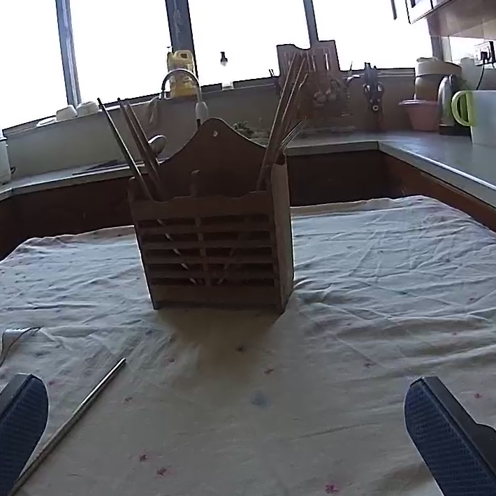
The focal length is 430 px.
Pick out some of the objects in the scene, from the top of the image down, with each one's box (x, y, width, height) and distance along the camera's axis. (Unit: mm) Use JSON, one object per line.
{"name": "yellow bottle", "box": [167, 50, 30, 49], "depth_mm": 1910}
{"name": "electric kettle", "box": [437, 74, 26, 55], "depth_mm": 1307}
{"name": "pink bowl", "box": [400, 99, 40, 33], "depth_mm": 1556}
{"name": "wooden utensil holder", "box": [129, 120, 165, 192], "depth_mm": 407}

